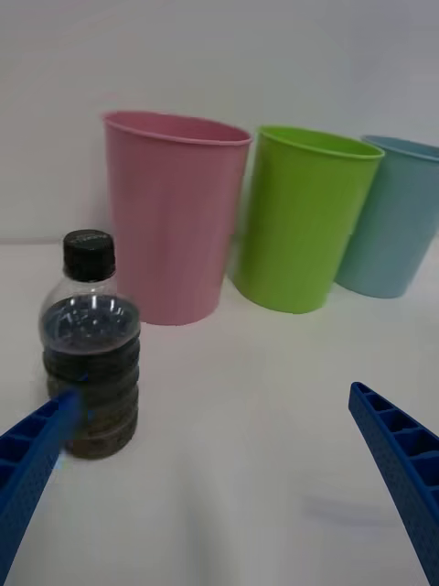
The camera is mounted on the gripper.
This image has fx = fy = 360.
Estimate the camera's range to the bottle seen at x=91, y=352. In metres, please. I'd estimate 0.228 m.
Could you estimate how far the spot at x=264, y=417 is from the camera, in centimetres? Depth: 34.2 cm.
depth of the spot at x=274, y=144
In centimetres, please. Roughly 41.2 cm.
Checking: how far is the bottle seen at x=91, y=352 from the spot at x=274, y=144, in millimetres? Close to 315 mm.
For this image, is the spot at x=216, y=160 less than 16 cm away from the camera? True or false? False
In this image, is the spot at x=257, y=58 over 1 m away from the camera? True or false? False
